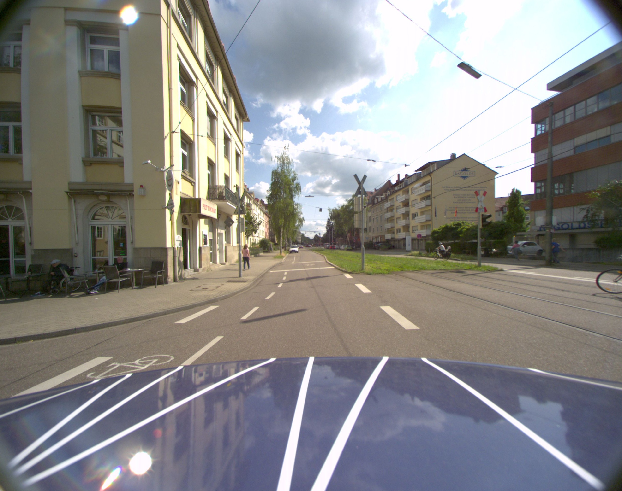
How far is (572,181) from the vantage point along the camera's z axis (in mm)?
27555

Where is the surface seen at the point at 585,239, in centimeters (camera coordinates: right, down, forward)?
(3469, -110, 2776)

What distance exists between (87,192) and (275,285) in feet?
27.5

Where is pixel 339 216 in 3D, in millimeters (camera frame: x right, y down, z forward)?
(8347, -9547, 66429)

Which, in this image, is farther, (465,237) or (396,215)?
(396,215)

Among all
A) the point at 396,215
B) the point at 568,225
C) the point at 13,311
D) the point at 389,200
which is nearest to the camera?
the point at 13,311

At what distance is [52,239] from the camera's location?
8.62 meters

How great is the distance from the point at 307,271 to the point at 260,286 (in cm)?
482

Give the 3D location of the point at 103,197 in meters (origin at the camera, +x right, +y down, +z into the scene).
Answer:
(-8.32, -1.98, 8.68)

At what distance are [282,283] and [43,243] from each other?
951 cm

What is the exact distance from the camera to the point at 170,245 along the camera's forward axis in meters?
9.53

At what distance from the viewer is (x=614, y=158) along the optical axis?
78.6 ft

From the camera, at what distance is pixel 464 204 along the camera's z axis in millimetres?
40829

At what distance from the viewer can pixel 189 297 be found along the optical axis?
297 inches

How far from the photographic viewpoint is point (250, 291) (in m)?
8.89

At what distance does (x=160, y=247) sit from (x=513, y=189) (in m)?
61.0

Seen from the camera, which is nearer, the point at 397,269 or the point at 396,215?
the point at 397,269

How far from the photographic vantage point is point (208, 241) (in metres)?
13.7

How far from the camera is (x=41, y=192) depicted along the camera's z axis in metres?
8.54

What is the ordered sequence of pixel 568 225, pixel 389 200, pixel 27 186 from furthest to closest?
1. pixel 389 200
2. pixel 568 225
3. pixel 27 186

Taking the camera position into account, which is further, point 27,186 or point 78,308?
point 27,186

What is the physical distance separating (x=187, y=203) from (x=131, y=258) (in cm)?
324

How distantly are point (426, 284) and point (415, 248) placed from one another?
43.5 m
